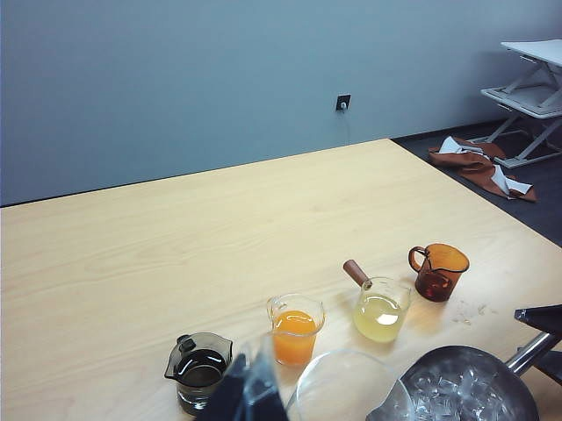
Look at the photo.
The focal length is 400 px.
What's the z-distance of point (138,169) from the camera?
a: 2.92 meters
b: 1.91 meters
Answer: b
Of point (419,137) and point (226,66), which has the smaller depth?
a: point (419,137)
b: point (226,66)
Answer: b
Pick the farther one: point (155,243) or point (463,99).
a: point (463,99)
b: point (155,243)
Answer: a
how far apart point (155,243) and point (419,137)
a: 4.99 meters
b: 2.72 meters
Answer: b
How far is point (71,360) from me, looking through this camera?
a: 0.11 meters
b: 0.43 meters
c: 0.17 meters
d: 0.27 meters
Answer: b
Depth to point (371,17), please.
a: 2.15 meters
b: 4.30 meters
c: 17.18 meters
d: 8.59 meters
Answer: a
